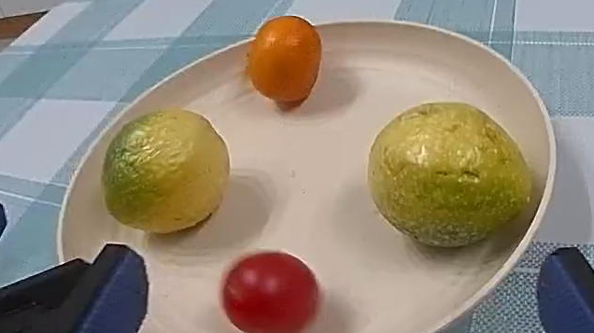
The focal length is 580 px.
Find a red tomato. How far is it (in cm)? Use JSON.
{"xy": [271, 295], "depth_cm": 16.9}
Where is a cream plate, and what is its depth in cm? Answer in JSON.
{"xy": [297, 189], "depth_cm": 24.3}
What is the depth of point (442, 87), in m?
0.27
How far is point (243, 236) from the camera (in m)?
0.23
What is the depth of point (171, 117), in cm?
22.7
